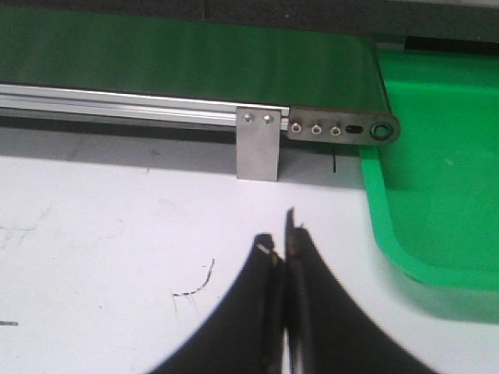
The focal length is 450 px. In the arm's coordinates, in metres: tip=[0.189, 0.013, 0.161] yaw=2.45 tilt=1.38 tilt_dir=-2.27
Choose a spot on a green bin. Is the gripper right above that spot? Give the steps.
Green bin: at (480, 171)
Where the gripper would land: below the image
Offset right in the image ≈ 0.176 m
Offset up in the image ≈ 0.238 m
Image right, in the arm's axes = (cos(yaw), sin(yaw)) = (cos(2.45), sin(2.45)) = (-0.770, 0.638)
Image up, in the arm's axes = (-sin(yaw), cos(yaw)) = (-0.638, -0.770)
Move = offset right × image right + offset up × image up = 0.176 × (-0.770, 0.638) + 0.238 × (-0.638, -0.770) = (-0.287, -0.071) m
Goal = tip + move = (0.189, 0.013) + (-0.287, -0.071) = (-0.098, -0.058) m
Distance to move = √((-0.287)² + (-0.071)²) = 0.296 m
Lined up (within 0.02 m)? 0.296 ≥ 0.02, so no
